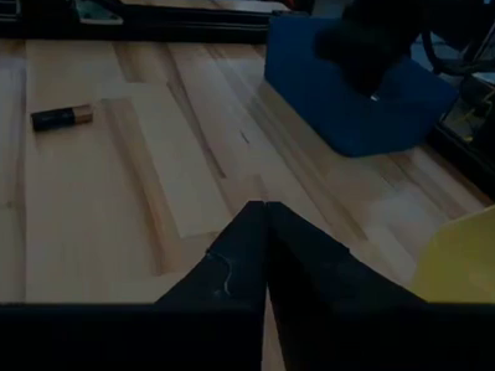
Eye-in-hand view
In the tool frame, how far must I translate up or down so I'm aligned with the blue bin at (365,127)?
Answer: Down: 55 millimeters.
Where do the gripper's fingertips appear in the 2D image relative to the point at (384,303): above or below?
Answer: Above.
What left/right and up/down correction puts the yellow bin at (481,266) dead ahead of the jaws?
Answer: Right: 177 millimeters and down: 126 millimeters.
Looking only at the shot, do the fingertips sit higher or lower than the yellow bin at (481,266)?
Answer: Higher.
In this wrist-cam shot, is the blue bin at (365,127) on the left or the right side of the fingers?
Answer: Right.
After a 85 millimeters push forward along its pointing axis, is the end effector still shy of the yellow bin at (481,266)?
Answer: Yes.
